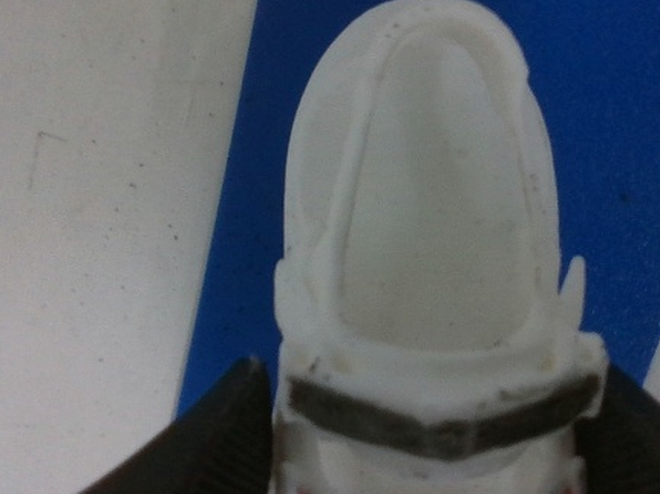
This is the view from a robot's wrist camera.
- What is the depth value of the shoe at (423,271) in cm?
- 11.8 centimeters
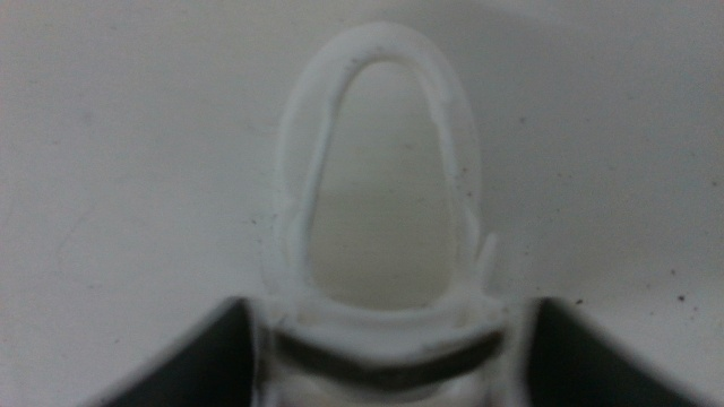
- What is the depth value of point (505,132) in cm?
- 13.3 centimeters
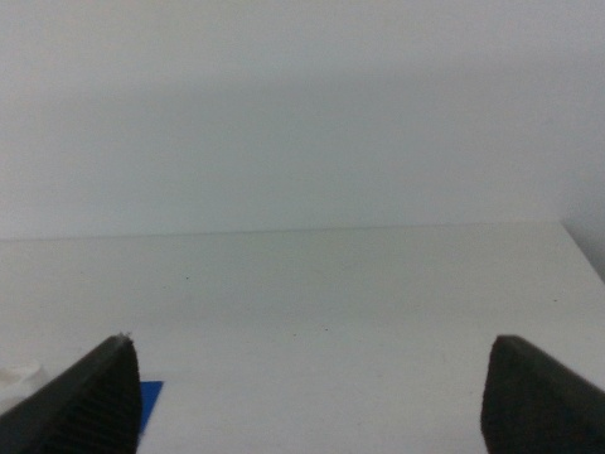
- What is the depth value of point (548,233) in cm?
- 60.8 centimeters
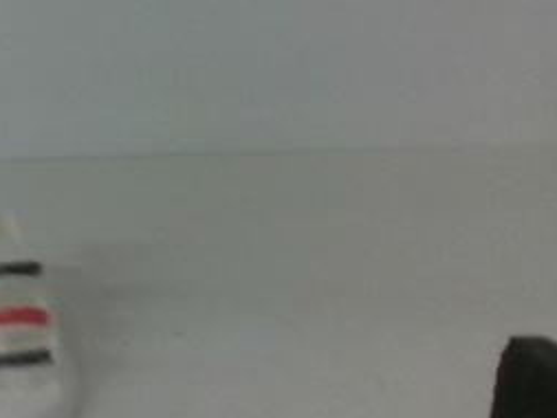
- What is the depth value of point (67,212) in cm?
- 58.6 centimeters
